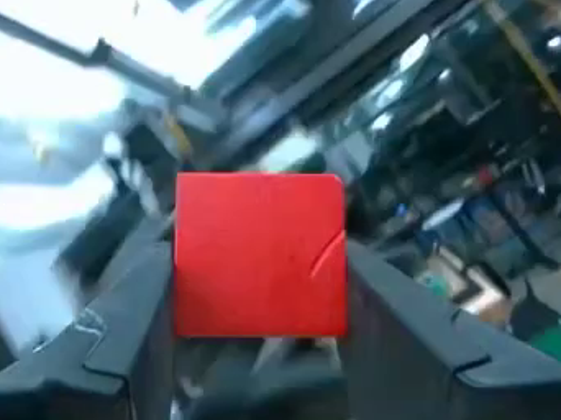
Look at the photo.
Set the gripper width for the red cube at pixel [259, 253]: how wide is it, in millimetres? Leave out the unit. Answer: 30
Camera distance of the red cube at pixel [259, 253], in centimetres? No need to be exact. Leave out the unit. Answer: 9
